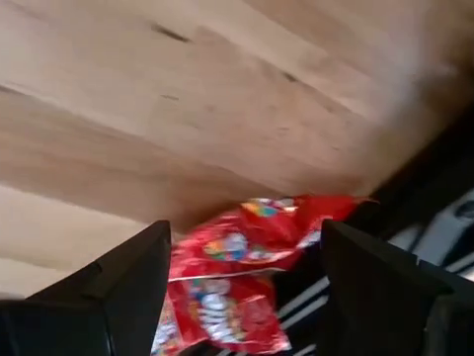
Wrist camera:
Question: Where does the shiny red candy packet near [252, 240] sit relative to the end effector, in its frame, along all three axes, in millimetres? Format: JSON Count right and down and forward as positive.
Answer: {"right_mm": 3, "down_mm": 15, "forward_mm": 20}

